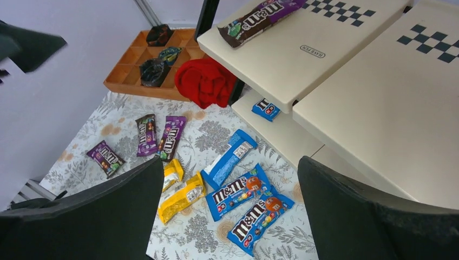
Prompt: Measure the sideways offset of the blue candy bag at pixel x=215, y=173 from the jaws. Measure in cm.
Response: 3.5 to the left

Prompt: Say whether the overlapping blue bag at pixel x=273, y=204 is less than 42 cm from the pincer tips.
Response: yes

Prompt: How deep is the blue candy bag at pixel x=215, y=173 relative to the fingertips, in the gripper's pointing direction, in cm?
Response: 18.1

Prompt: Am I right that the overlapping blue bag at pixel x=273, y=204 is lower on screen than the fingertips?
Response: yes

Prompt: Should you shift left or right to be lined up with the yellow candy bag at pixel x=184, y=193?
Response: left

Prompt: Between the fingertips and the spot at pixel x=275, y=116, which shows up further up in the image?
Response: the spot at pixel x=275, y=116

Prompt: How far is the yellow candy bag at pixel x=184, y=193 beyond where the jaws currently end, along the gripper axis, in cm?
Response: 14.2

